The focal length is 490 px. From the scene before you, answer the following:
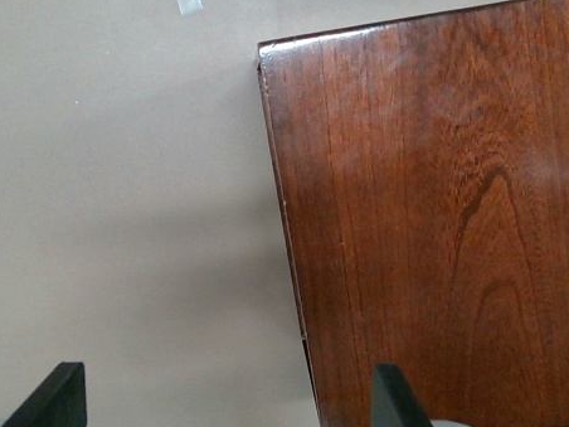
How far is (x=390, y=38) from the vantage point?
33.0 cm

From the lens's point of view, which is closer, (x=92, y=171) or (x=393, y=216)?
(x=393, y=216)

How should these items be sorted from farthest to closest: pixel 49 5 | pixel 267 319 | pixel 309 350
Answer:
pixel 267 319
pixel 49 5
pixel 309 350

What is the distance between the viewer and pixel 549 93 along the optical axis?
349mm

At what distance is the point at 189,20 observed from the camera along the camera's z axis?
0.51m

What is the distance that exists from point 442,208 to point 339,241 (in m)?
0.08

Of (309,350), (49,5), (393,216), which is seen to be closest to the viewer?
(393,216)

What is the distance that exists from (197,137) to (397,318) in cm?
29.0

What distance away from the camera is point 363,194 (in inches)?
14.00

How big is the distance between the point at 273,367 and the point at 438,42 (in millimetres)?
430

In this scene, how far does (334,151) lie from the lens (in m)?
0.35

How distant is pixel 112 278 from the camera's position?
0.57m

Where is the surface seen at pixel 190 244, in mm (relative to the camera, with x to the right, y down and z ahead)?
(-109, 36, 564)

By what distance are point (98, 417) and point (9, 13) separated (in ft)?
1.58

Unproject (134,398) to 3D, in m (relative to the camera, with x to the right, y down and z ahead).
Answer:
(-0.187, 0.229, 0.605)

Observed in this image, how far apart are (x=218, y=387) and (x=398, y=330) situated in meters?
0.31

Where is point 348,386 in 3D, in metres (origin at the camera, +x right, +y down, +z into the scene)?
(0.050, 0.136, 0.393)

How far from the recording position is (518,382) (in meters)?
0.41

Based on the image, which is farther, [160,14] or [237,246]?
[237,246]

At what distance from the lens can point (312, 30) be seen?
0.52 meters

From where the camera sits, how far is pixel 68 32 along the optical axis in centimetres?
49.6

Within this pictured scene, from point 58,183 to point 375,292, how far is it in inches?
14.62

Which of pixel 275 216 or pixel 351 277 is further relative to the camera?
pixel 275 216
